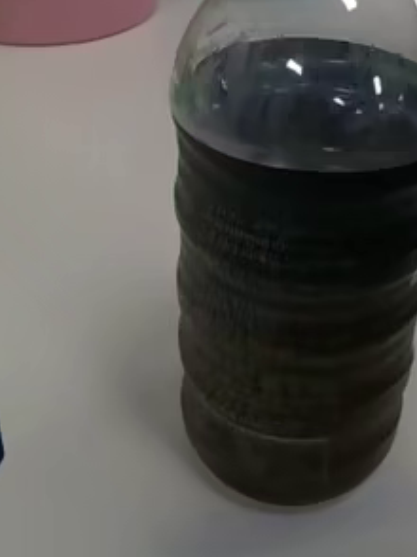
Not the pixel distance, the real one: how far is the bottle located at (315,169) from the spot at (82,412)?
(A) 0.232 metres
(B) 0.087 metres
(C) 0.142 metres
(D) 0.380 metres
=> C
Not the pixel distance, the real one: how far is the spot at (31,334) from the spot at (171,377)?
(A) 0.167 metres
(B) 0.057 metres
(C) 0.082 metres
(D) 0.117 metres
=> B
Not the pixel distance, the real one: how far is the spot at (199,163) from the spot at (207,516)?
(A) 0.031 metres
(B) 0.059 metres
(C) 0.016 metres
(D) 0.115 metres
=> D
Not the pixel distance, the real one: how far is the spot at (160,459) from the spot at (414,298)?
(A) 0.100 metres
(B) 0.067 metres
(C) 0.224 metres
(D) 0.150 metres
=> A
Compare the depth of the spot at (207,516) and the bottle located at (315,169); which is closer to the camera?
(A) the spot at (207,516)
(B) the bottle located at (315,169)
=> B
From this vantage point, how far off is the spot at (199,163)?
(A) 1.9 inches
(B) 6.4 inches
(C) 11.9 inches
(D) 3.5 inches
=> B
